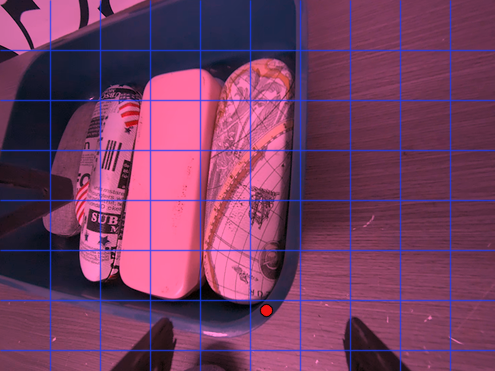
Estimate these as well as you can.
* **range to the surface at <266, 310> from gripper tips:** 3.4 cm
